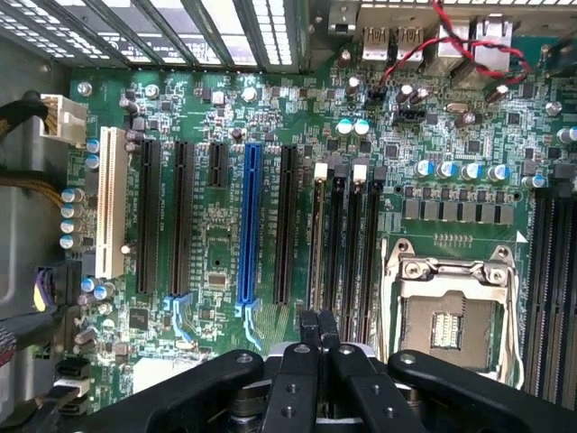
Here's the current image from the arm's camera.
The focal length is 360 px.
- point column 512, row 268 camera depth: 7.8 in
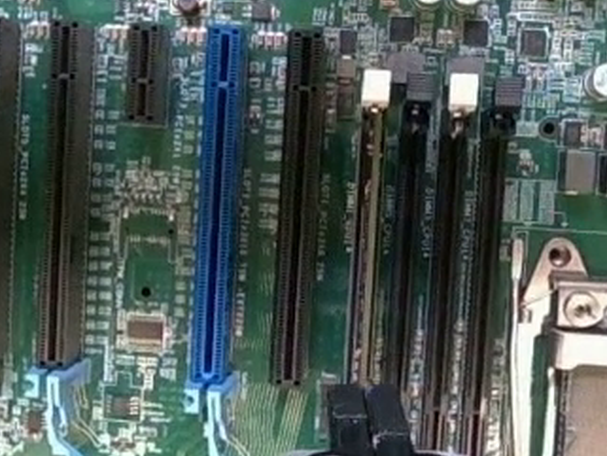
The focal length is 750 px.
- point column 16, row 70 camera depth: 7.6 in
